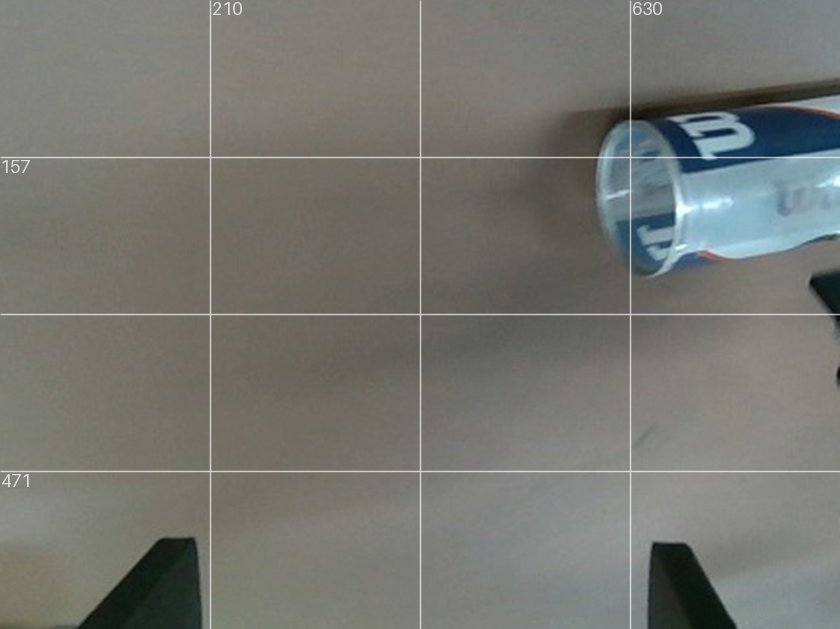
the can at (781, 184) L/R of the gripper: right
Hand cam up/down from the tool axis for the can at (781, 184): up
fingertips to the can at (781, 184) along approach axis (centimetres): 20
